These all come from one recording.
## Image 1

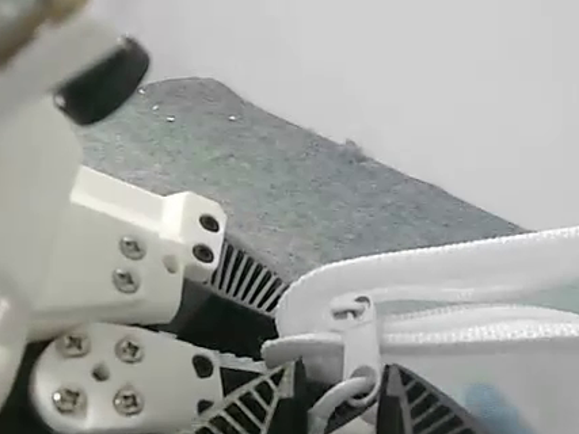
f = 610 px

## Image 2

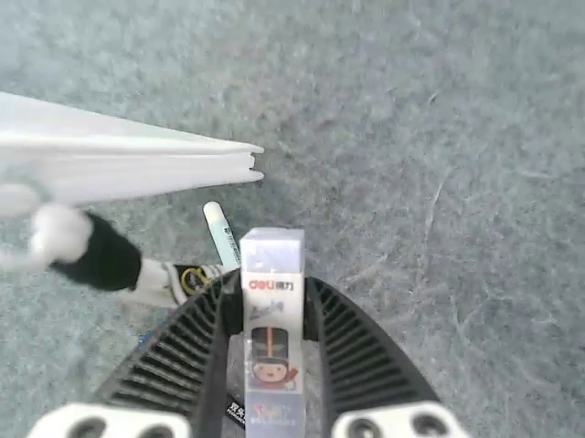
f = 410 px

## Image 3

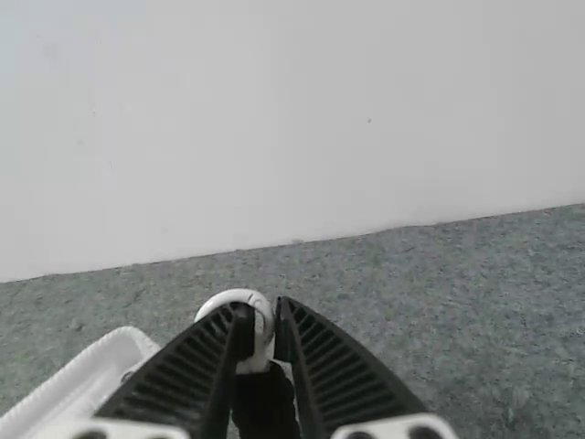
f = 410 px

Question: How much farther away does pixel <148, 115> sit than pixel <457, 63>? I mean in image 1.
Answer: 0.140 m

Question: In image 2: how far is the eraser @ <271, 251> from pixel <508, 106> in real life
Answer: 0.236 m

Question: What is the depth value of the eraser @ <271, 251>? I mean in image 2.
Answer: 0.115 m

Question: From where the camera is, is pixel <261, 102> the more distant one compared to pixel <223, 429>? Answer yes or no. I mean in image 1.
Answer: Yes

